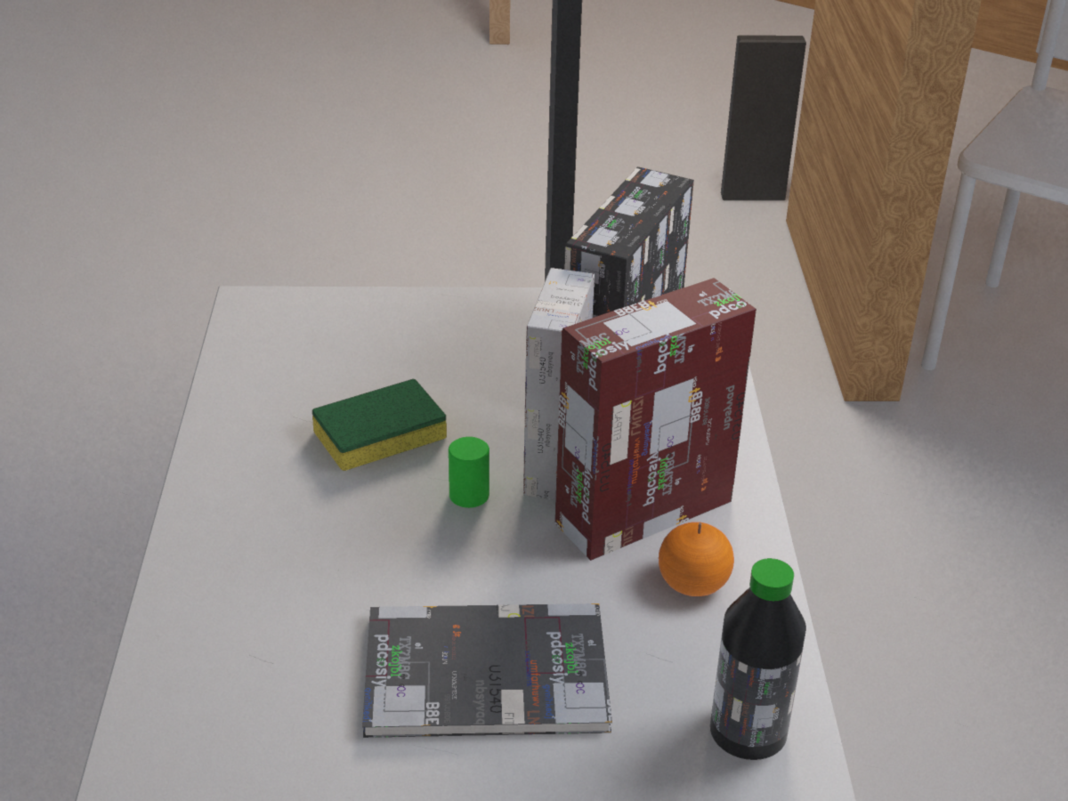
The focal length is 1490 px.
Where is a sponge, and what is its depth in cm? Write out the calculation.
Location: (379, 424)
Edge pixels: (321, 442), (437, 405)
Size in pixels = √((437 − 321)² + (442 − 405)²) = 122 px
Actual size ≈ 11.5 cm
Distance from the camera = focal length × actual size / size in pixels = 1490 × 11.5 / 122 = 140.5 cm
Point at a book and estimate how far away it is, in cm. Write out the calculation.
Location: (486, 671)
Edge pixels: (366, 672), (605, 667)
Size in pixels = √((605 − 366)² + (672 − 667)²) = 239 px
Actual size ≈ 18.8 cm
Distance from the camera = focal length × actual size / size in pixels = 1490 × 18.8 / 239 = 117.2 cm
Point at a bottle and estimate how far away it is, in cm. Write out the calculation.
Location: (758, 665)
Edge pixels: (719, 651), (799, 665)
Size in pixels = √((799 − 719)² + (665 − 651)²) = 81 px
Actual size ≈ 5.7 cm
Distance from the camera = focal length × actual size / size in pixels = 1490 × 5.7 / 81 = 104.9 cm
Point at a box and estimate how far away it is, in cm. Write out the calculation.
Location: (544, 372)
Edge pixels: (524, 494), (569, 270)
Size in pixels = √((569 − 524)² + (494 − 270)²) = 228 px
Actual size ≈ 20.7 cm
Distance from the camera = focal length × actual size / size in pixels = 1490 × 20.7 / 228 = 135.3 cm
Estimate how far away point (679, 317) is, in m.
1.222
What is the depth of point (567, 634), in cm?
120.2
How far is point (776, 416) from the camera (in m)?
2.840
